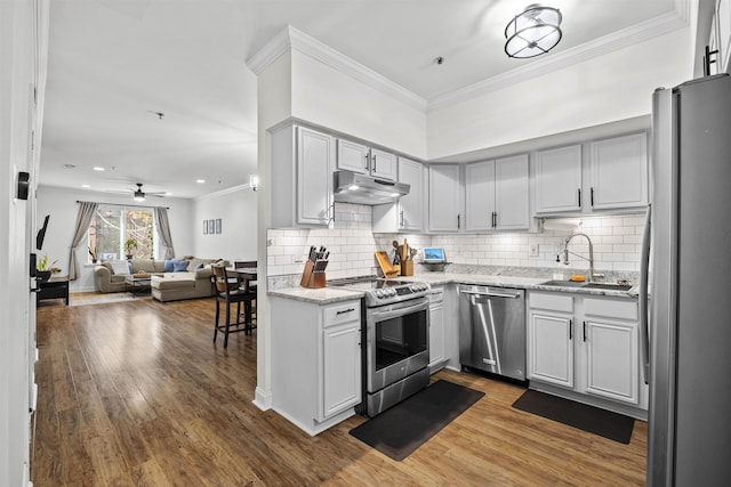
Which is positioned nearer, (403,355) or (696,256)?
(696,256)

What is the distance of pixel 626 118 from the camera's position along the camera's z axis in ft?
8.79

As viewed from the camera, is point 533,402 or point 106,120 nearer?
point 533,402

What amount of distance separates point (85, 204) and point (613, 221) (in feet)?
38.2

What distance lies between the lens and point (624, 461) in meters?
2.13

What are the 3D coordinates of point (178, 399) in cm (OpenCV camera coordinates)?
(-156, 131, 300)

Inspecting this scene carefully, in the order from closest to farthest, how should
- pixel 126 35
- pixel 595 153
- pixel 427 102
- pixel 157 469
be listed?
1. pixel 157 469
2. pixel 126 35
3. pixel 595 153
4. pixel 427 102

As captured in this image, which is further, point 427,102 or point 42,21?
point 427,102

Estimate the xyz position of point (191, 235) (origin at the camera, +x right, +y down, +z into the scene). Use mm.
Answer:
(-5582, -256, 11492)

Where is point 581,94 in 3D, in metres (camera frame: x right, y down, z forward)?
(1.75, -1.21, 2.90)

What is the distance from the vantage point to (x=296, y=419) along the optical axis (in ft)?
8.52

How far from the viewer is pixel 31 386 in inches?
105

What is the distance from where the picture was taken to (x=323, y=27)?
2574mm

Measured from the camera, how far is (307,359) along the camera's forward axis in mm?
2504

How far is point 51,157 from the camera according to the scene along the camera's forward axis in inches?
237

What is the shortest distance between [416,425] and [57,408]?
9.18 feet

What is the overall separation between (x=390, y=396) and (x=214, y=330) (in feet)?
11.0

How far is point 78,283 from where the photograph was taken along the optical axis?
31.2 ft

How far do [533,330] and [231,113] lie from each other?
3850 mm

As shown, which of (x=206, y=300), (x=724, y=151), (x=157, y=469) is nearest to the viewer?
(x=724, y=151)

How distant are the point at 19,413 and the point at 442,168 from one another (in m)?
3.74

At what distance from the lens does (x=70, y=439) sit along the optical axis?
2.39 meters

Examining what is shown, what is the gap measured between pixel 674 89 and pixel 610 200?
2273mm
